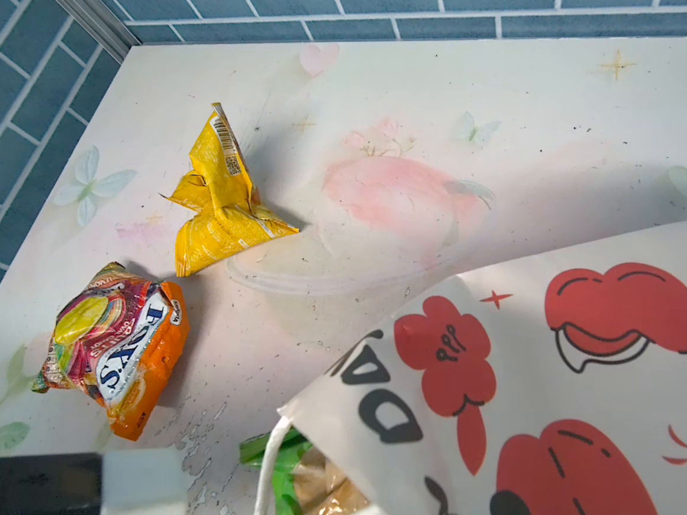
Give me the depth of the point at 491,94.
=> 404 mm or so.
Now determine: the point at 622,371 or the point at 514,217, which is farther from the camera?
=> That would be the point at 514,217.
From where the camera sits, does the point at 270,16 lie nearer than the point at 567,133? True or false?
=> False.
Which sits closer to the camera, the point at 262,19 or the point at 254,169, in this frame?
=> Should be the point at 254,169.
